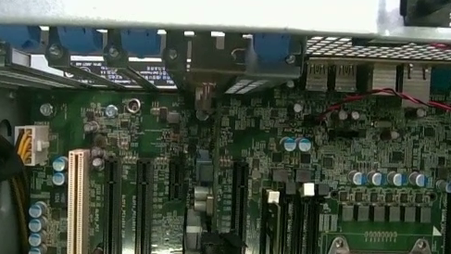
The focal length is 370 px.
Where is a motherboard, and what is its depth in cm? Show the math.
Position in the image: (338, 192)
Edges: (31, 189), (447, 205)
Span in pixels = √((447 − 31)² + (205 − 189)²) = 416 px
Real span ≈ 27.3 cm
Distance from the camera = focal length × real span / span in pixels = 370 × 27.3 / 416 = 24.3 cm
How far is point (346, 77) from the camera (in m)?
0.22
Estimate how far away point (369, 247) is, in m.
0.24
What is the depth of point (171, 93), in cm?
23.5
